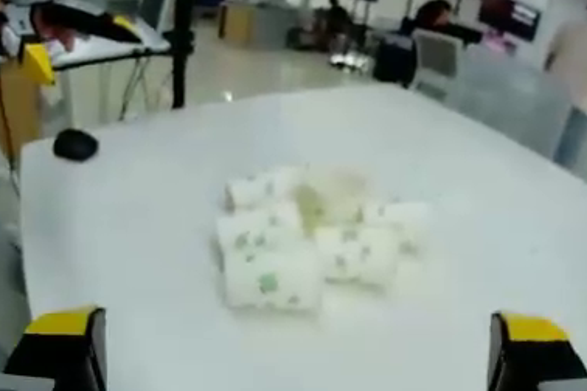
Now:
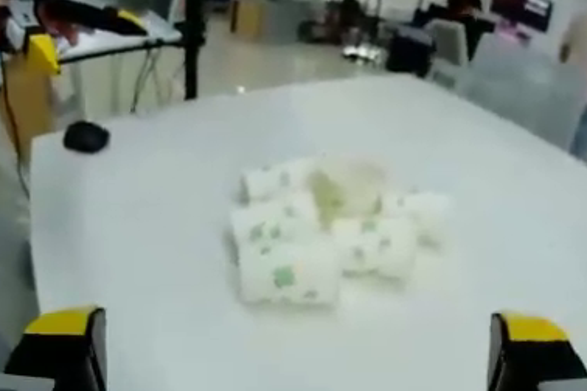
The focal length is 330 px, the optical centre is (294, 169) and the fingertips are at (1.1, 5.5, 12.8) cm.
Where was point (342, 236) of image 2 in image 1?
[324, 244]
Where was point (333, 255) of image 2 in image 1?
[315, 262]
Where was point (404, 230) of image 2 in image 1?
[385, 239]
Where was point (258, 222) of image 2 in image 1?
[243, 231]
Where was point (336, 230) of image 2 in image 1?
[318, 238]
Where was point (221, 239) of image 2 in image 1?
[207, 246]
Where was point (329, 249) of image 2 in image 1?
[312, 257]
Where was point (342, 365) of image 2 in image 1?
[325, 368]
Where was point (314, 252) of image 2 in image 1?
[297, 260]
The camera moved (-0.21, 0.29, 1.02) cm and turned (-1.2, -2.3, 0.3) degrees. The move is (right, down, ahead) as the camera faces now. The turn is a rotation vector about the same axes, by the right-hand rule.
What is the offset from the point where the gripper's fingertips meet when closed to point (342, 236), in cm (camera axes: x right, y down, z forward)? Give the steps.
Match in image 1: (324, 244)
Lens distortion: small
Without the rotation = (324, 244) rotated by (1.2, 2.3, -0.3) degrees = (338, 237)
Shift in x = 338 − 342 = -4 px, too small to triangulate
Estimated depth ≈ 30.3 cm
Right of the camera ≈ 4.5 cm
Down from the camera ≈ 6.3 cm
Offset = (right, down, depth) − fingertips = (4.5, 6.3, 30.3) − (1.1, 5.5, 12.8) = (3.4, 0.8, 17.5) cm
If I closed now, would that point be between the fingertips? no
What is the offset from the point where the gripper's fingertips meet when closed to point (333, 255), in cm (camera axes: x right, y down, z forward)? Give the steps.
Match in image 1: (315, 262)
Lens distortion: small
Without the rotation = (315, 262) rotated by (1.2, 2.3, -0.3) degrees = (329, 255)
Shift in x = 329 − 333 = -4 px, too small to triangulate
Estimated depth ≈ 26.6 cm
Right of the camera ≈ 3.2 cm
Down from the camera ≈ 7.2 cm
Offset = (right, down, depth) − fingertips = (3.2, 7.2, 26.6) − (1.1, 5.5, 12.8) = (2.1, 1.7, 13.8) cm
If I closed now, would that point be between the fingertips? no
